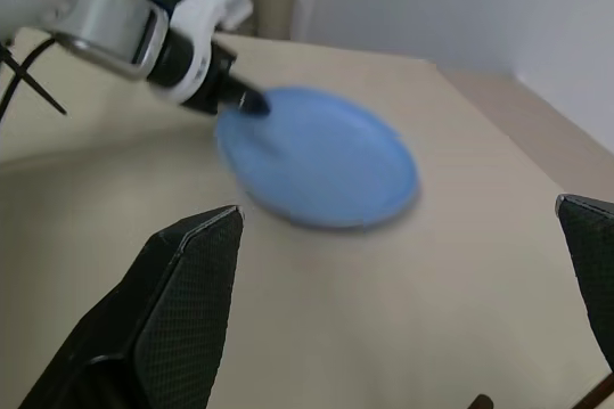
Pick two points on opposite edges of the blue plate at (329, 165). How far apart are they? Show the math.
Physical size ≈ 19.9 cm
Edges: (222, 112), (407, 204)
Size in the image = sqrt((407 - 222)^2 + (204 - 112)^2) = 207 px
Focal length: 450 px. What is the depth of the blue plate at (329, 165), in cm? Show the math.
Depth = focal length * physical size / size in the image = 450 * 19.9 / 207 = 43.3 cm
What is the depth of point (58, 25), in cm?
28.5
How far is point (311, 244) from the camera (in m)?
0.361
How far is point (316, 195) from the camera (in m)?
0.407
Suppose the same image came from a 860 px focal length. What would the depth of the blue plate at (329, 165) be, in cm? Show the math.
Depth = focal length * physical size / size in the image = 860 * 19.9 / 207 = 82.7 cm
